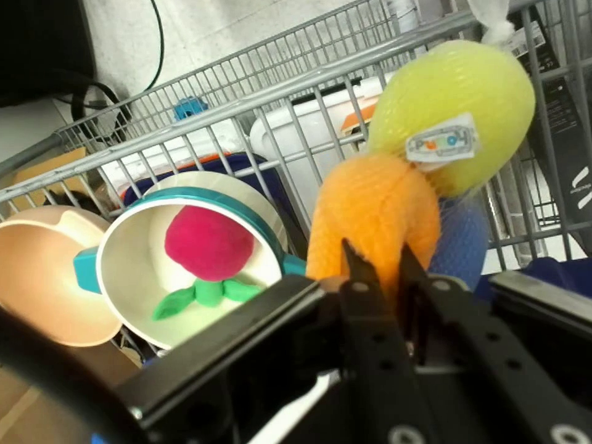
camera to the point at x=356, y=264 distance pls about 142 mm
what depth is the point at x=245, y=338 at about 103 mm
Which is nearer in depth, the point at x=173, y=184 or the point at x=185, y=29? the point at x=173, y=184
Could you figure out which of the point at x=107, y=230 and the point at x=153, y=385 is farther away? the point at x=107, y=230
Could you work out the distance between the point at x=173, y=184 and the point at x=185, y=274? about 86 mm
